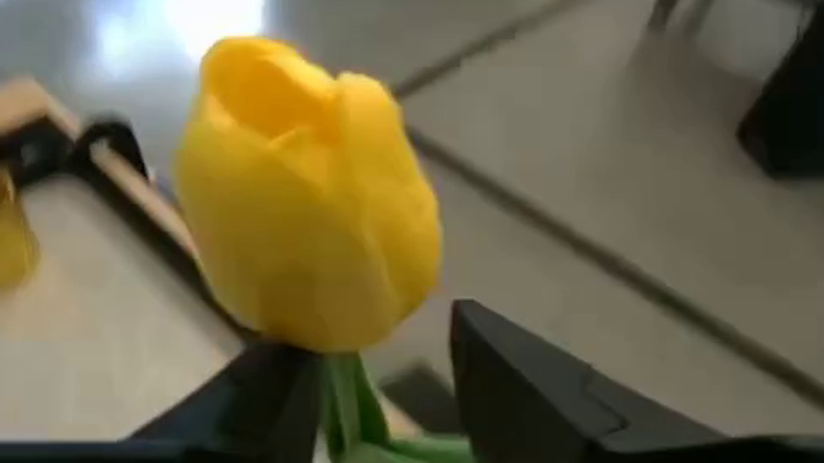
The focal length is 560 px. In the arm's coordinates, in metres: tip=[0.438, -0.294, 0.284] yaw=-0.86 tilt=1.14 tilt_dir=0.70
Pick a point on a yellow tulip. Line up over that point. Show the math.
Yellow tulip: pixel (306, 196)
Going straight down, the gripper lands at: (402, 326)
Gap right in the image ~ -0.017 m
Gap up in the image ~ -0.007 m (measured parallel to the ground, though from here the point appears above the landing spot)
Image right, in the arm's axes = (cos(yaw), sin(yaw)) = (cos(-0.86), sin(-0.86)) = (0.652, -0.758)
Image up, in the arm's axes = (-sin(yaw), cos(yaw)) = (0.758, 0.652)
Move = gap right * image right + gap up * image up = -0.017 * (0.652, -0.758) + (-0.007) * (0.758, 0.652) = (-0.016, 0.008) m
Goal = tip + move = (0.438, -0.294) + (-0.016, 0.008) = (0.422, -0.286) m
Length of the move = sqrt((-0.016)**2 + 0.008**2) = 0.018 m
Lined up before the move (within 0.02 m)? 0.018 < 0.02, so yes
